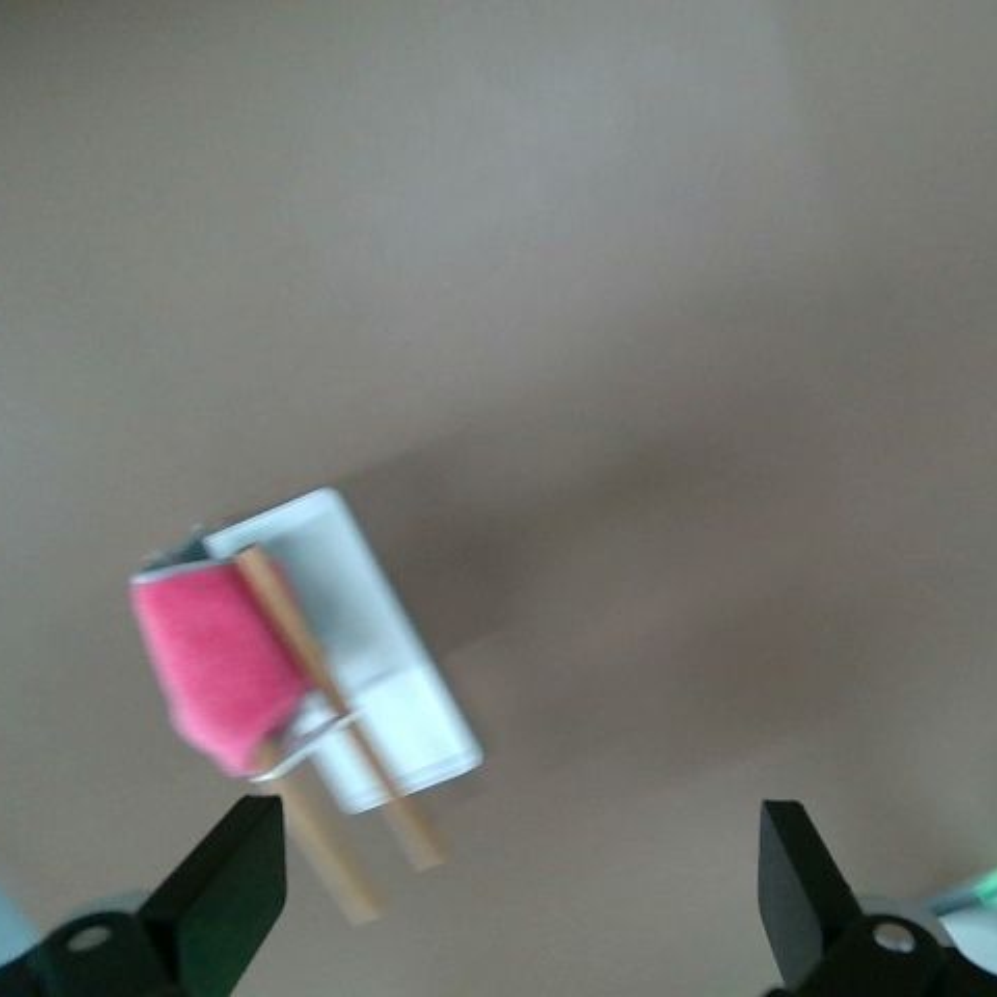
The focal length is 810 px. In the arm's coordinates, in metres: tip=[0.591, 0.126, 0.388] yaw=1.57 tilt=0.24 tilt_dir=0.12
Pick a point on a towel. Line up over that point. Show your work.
Towel: pixel (210, 661)
Spot straight below the gripper: (543, 411)
Offset right in the picture ≈ -0.179 m
Offset up in the picture ≈ -0.099 m
Picture right, in the arm's axes = (cos(yaw), sin(yaw)) = (cos(1.57), sin(1.57)) = (0.001, 1.000)
Picture up, in the arm's axes = (-sin(yaw), cos(yaw)) = (-1.000, 0.001)
Move = offset right × picture right + offset up × picture up = -0.179 × (0.001, 1.000) + (-0.099) × (-1.000, 0.001) = (0.099, -0.179) m
Target = tip + move = (0.591, 0.126) + (0.099, -0.179) = (0.690, -0.053) m
Length of the move = √(0.099² + (-0.179)²) = 0.205 m
Already lined up (within 0.02 m)? 0.205 ≥ 0.02, so no
